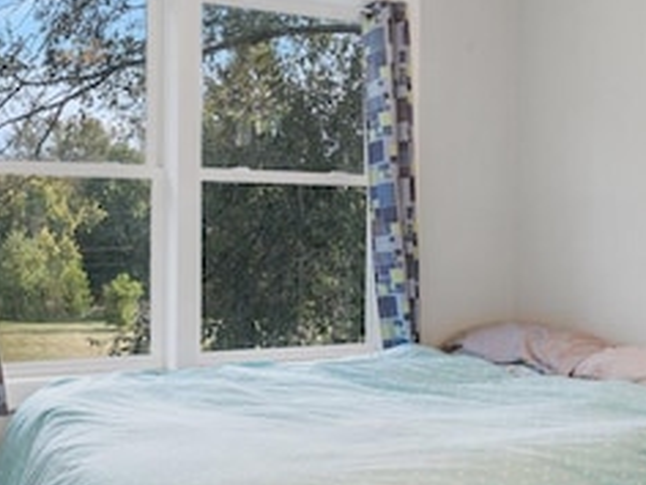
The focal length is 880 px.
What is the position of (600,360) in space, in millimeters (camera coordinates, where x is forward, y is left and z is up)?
(3241, -1008, -433)

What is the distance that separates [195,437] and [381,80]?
2.14m

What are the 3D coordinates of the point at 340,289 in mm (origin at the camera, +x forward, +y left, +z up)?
(4037, -76, -217)

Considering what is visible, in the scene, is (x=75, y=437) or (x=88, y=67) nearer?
(x=75, y=437)

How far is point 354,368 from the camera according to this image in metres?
3.32

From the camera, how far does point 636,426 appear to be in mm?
2302

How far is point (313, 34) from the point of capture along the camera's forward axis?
396cm

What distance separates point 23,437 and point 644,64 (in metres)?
2.72

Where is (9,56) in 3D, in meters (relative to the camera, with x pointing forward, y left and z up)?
(3.37, 1.21, 0.72)

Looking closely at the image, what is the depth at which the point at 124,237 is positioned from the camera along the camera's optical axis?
3547 mm

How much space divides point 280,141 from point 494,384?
1458 millimetres

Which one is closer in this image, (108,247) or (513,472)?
(513,472)

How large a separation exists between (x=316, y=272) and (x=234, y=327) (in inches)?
19.0

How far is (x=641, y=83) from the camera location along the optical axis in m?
3.58

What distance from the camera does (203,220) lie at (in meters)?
3.65

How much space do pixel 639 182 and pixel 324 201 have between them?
1326 millimetres

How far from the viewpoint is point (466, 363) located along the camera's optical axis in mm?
3446

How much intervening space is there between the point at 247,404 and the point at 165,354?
0.93m

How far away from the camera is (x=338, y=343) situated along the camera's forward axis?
158 inches

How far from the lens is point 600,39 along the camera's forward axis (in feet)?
12.5
